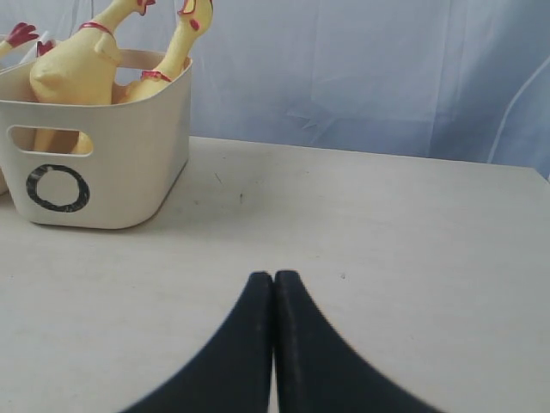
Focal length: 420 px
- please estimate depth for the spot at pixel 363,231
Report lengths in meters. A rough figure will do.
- 0.49 m
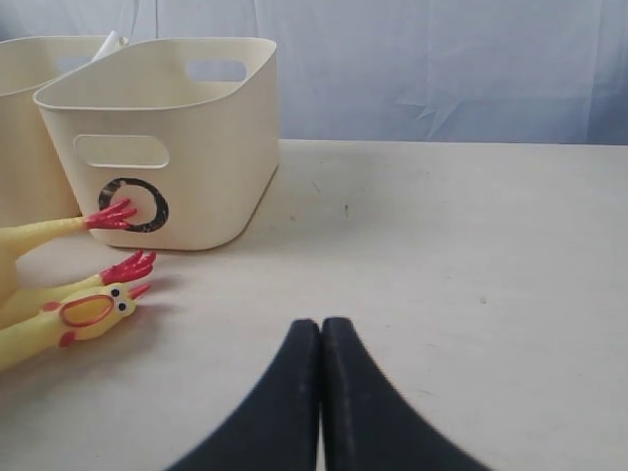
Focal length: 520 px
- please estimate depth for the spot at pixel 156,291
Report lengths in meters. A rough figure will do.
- 0.44 m
